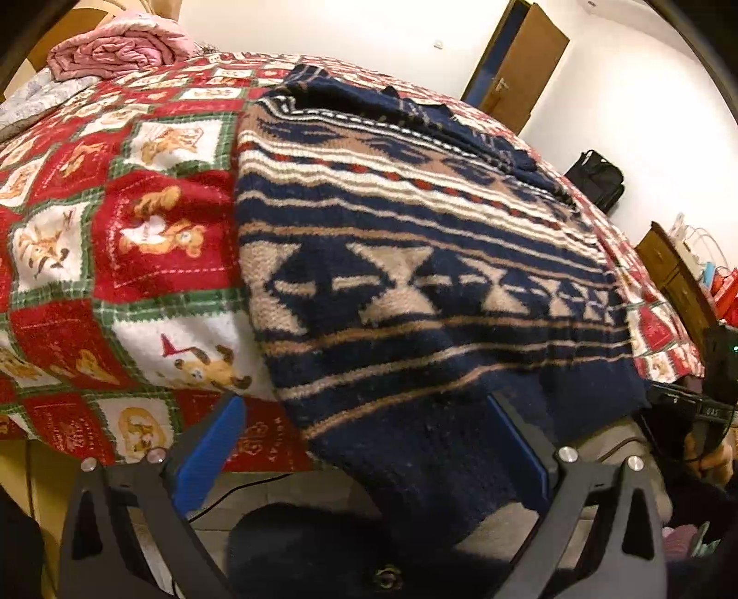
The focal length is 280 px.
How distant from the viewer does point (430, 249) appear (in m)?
0.152

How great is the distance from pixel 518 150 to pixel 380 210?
42.4 centimetres

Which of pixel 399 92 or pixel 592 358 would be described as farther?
pixel 399 92

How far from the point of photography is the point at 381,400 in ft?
0.407

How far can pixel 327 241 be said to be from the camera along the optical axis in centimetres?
12.8

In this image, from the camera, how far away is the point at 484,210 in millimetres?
203

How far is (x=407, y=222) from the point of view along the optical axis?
6.19 inches

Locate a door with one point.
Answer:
(521, 65)

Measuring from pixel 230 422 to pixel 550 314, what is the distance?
0.217 m

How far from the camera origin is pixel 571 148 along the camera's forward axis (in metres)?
1.799

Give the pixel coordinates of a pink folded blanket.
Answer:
(116,49)

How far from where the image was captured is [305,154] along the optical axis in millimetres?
157

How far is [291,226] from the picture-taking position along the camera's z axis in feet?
0.407

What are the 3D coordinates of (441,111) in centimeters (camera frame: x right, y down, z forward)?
(14.3, -36.0, 39.1)

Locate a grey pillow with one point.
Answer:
(32,99)

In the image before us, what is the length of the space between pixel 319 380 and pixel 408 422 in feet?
0.152

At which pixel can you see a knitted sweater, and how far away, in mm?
(415,286), 138 mm

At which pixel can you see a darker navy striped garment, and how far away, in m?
[369,106], 0.226 m

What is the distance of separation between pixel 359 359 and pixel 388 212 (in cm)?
8.6

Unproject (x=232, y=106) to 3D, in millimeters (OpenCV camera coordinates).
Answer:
(-127, -208, 203)

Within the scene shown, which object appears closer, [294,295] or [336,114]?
[294,295]

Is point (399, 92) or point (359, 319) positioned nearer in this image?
point (359, 319)
